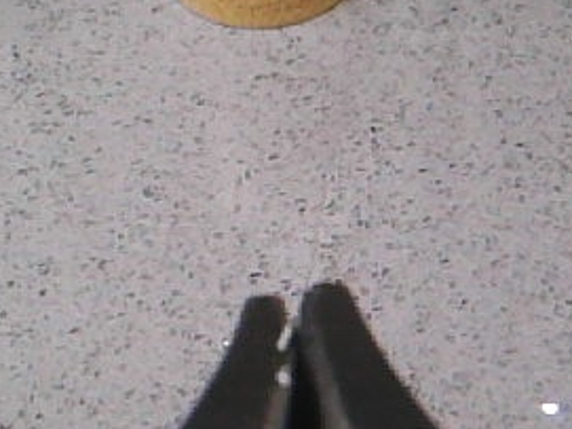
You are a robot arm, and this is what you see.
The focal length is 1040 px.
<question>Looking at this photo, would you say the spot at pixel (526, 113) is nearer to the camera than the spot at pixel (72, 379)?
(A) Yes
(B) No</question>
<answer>(B) No</answer>
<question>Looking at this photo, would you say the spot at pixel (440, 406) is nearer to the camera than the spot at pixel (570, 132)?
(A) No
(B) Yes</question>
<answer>(B) Yes</answer>
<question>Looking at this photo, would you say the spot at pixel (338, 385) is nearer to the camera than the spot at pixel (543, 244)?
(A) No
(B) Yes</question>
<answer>(B) Yes</answer>
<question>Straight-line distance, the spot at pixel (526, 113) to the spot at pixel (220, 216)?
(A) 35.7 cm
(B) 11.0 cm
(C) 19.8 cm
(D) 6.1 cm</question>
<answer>(B) 11.0 cm</answer>
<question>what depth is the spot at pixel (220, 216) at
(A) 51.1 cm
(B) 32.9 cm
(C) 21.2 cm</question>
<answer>(B) 32.9 cm</answer>
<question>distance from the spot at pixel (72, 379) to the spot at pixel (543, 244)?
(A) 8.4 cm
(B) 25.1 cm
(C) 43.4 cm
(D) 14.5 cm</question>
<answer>(D) 14.5 cm</answer>
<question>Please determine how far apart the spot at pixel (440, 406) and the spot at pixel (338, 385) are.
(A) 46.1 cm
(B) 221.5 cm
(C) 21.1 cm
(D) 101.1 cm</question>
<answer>(C) 21.1 cm</answer>
